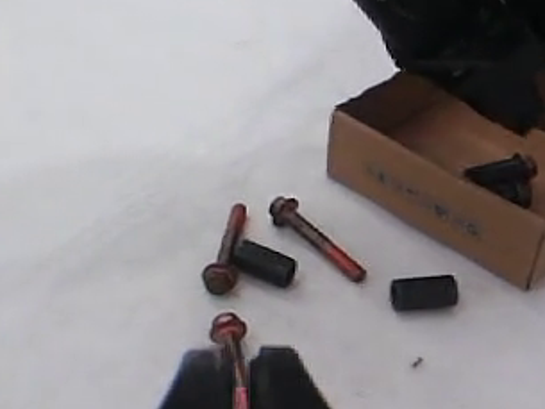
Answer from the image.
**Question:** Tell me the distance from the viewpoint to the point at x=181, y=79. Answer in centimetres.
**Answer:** 66.3 centimeters

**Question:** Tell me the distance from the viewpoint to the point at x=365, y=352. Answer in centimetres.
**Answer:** 47.5 centimeters

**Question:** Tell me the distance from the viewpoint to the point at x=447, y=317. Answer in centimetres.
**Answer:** 49.4 centimeters

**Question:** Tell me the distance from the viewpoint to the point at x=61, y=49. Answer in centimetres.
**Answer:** 69.0 centimeters

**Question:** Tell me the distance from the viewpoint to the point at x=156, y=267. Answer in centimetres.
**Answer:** 51.6 centimeters

